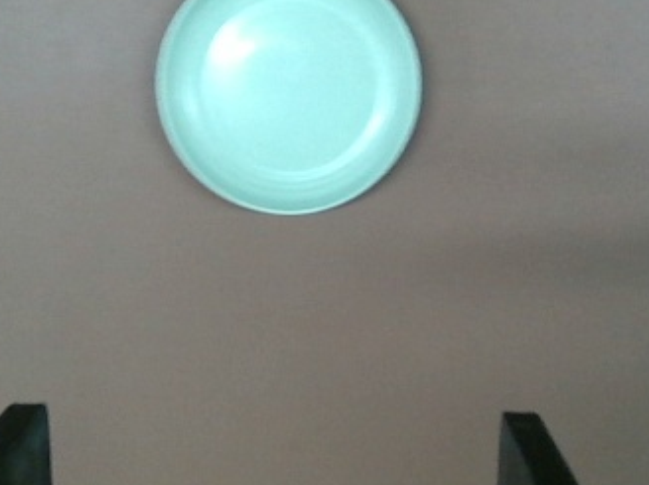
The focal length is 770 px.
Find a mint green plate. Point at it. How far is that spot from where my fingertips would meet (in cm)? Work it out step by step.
Where the fingertips would meet: at (275, 449), depth ≈ 16.4 cm
Mint green plate: at (288, 73), depth ≈ 60.7 cm
Ahead = object depth - fingertip depth = 60.7 - 16.4 = 44.3 cm
Right of the fingertips ≈ -1.7 cm
Down from the fingertips ≈ -13.1 cm
Total distance = sqrt(ahead^2 + right^2 + down^2) = sqrt(44.3^2 + (-1.7)^2 + (-13.1)^2) = 46.2 cm
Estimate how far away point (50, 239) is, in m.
0.630
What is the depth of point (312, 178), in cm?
61.1
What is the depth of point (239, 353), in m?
0.640
